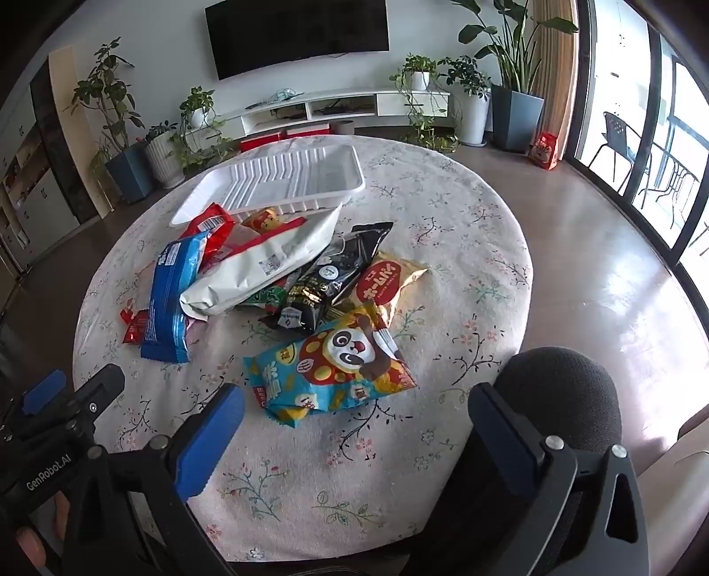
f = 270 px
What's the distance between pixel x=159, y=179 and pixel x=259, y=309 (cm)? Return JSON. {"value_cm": 245.4}
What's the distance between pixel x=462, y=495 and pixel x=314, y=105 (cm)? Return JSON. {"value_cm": 231.6}
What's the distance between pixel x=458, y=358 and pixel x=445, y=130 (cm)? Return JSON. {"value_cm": 224.9}
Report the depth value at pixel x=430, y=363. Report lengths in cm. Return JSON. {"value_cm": 18.2}
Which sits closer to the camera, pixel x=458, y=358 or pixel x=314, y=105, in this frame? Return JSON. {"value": "pixel x=458, y=358"}
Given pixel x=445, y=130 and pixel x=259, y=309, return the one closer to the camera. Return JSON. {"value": "pixel x=259, y=309"}
